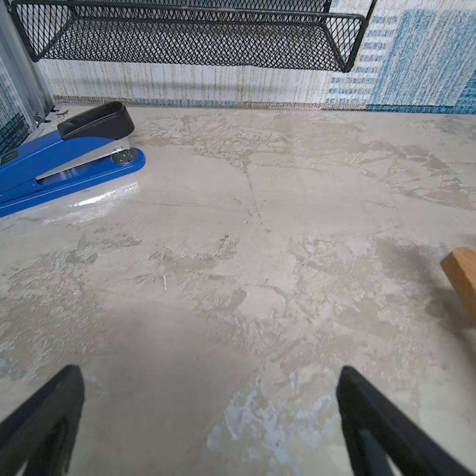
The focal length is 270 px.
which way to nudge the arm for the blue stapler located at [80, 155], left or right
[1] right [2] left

2

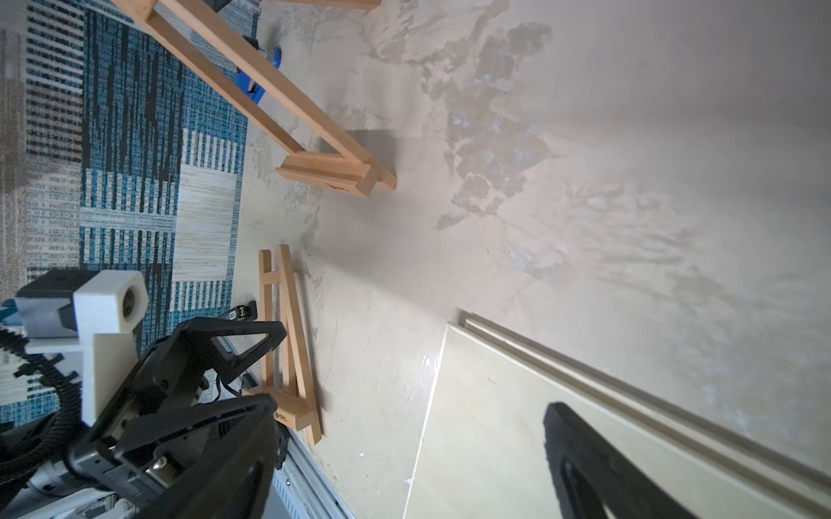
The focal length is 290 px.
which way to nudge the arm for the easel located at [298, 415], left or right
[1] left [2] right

1

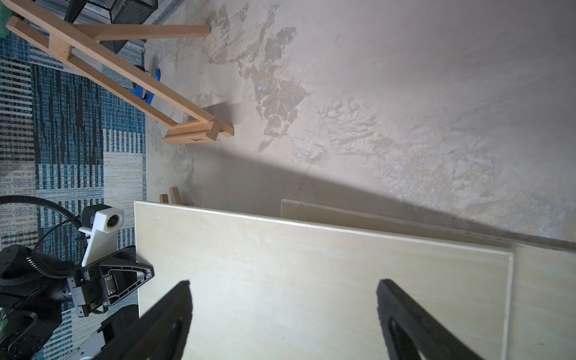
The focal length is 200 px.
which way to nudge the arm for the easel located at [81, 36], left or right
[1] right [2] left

2

